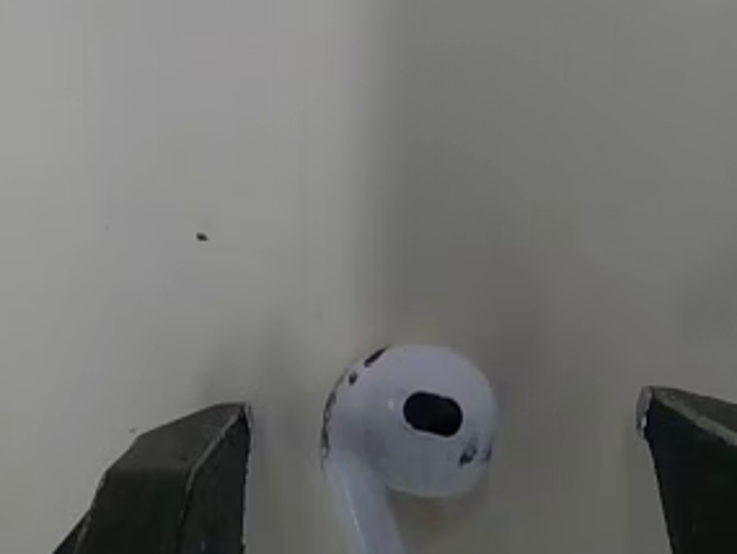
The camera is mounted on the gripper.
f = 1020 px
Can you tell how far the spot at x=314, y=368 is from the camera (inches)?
4.1 inches

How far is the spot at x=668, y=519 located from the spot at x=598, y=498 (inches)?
0.3 inches

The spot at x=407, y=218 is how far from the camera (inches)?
4.0 inches

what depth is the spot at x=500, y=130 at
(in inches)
3.9 inches

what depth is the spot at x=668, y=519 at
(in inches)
4.1 inches

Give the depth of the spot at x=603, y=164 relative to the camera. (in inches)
4.0 inches

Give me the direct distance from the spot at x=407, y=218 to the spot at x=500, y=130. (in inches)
0.5 inches

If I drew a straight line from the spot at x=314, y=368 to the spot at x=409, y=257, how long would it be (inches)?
0.6 inches

